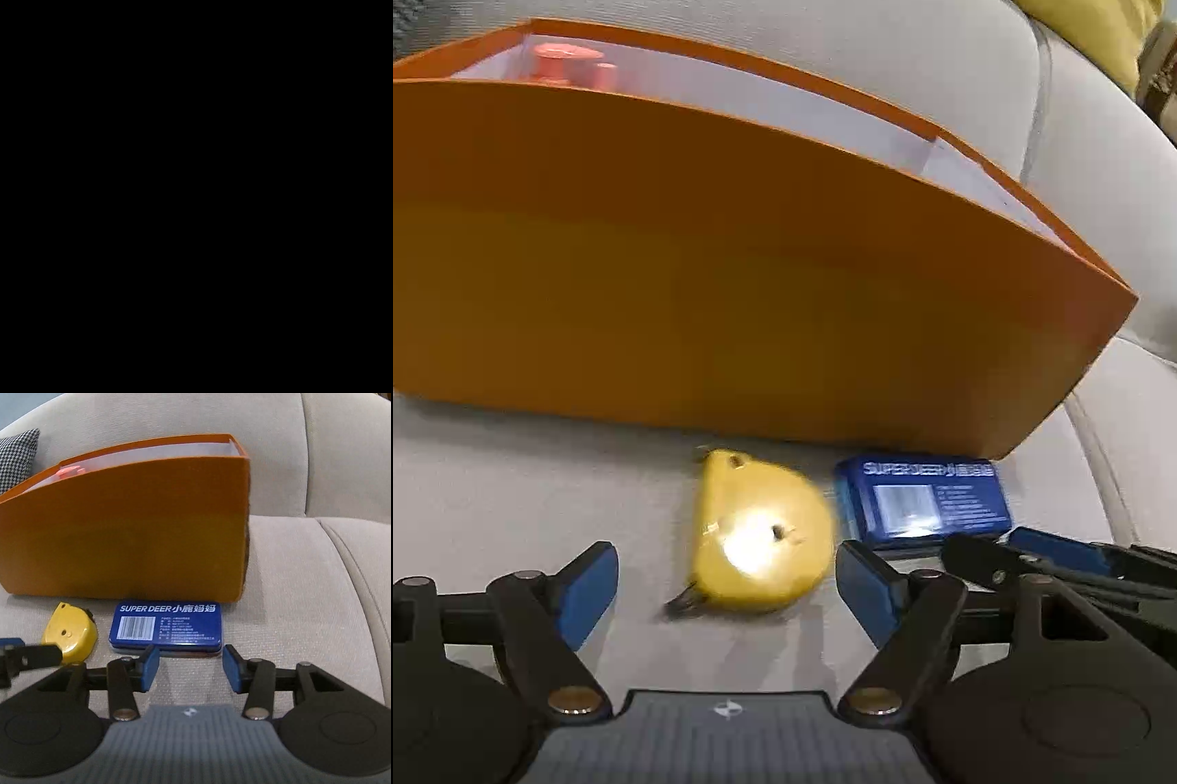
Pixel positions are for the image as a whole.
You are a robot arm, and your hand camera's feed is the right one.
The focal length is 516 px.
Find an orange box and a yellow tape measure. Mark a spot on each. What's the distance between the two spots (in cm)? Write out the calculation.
Orange box: pixel (698, 281), depth ≈ 13.4 cm
Yellow tape measure: pixel (759, 554), depth ≈ 15.4 cm
Offset in the image plane ≈ 8.0 cm
Depth offset = 15.4 - 13.4 = 2.0 cm
Total distance = sqrt(offset in the image plane^2 + depth offset^2) = sqrt(8.0^2 + 2.0^2) = 8.2 cm
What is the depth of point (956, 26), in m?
0.269
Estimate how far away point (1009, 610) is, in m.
0.087
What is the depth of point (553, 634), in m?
0.078
